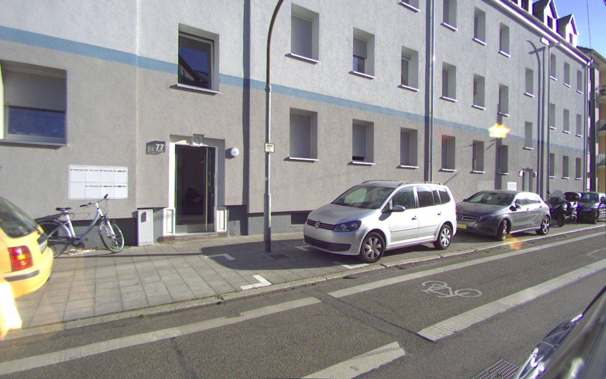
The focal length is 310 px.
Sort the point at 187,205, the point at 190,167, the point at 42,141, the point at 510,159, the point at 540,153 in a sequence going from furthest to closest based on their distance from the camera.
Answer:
1. the point at 540,153
2. the point at 510,159
3. the point at 190,167
4. the point at 187,205
5. the point at 42,141

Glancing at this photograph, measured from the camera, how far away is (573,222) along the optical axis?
1367 cm

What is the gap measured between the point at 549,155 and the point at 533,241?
45.1 ft

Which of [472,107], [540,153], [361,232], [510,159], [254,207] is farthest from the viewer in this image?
[540,153]

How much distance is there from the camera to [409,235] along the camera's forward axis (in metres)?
6.98

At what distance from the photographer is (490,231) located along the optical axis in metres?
9.12

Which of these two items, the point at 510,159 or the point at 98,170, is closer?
the point at 98,170

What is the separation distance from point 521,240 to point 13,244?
37.7 feet

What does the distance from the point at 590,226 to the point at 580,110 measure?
14765 mm

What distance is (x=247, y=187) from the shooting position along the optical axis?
877cm

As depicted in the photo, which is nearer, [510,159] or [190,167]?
[190,167]

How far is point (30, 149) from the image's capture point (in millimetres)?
6183

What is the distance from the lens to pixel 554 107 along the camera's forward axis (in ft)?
67.4

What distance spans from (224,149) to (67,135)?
11.2ft

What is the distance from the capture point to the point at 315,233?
6689 millimetres

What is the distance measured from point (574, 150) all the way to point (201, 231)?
2598cm

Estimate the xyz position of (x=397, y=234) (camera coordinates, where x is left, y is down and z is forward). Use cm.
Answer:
(-212, 101, 674)

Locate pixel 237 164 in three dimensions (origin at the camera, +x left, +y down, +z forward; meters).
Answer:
(1.68, -0.56, 8.62)

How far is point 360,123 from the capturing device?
11493 millimetres

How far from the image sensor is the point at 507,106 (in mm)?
16989

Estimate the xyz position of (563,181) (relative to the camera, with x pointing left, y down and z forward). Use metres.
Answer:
(-17.67, -0.29, 20.90)

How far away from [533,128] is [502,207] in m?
13.0
